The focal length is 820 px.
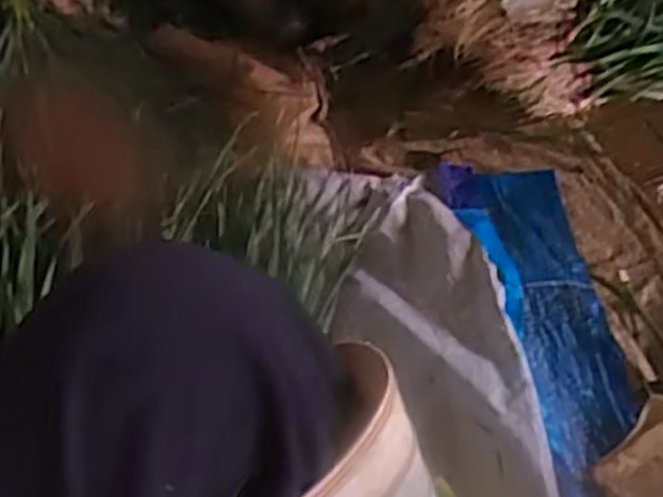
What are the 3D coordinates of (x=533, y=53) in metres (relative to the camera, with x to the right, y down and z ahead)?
(0.294, -0.284, 1.164)

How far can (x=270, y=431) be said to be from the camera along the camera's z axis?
38.8cm

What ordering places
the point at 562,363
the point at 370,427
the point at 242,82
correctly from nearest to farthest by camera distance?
1. the point at 370,427
2. the point at 562,363
3. the point at 242,82

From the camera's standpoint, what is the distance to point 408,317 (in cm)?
88.0

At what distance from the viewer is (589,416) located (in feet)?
2.57

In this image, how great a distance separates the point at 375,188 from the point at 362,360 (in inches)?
23.31

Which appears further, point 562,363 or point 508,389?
point 562,363

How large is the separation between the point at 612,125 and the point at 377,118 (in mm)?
372

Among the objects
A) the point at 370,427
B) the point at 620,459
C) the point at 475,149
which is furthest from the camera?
the point at 475,149

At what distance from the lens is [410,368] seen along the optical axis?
2.663ft

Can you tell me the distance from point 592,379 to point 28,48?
102.1 centimetres

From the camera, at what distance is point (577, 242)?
3.254 ft

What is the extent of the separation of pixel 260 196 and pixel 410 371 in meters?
0.33

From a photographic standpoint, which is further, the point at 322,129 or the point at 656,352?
the point at 322,129

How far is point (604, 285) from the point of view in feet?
3.09

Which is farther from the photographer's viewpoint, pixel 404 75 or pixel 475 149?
pixel 404 75

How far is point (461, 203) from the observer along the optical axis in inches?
41.93

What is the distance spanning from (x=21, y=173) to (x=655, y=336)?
783mm

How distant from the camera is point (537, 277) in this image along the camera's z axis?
92.1 centimetres

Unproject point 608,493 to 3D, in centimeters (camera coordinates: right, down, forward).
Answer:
(24.4, 21.7, 70.4)

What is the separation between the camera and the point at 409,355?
2.695ft

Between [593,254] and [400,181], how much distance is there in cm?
26.1

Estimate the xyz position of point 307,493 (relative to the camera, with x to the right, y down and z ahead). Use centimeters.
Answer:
(-1.2, 12.4, 41.8)
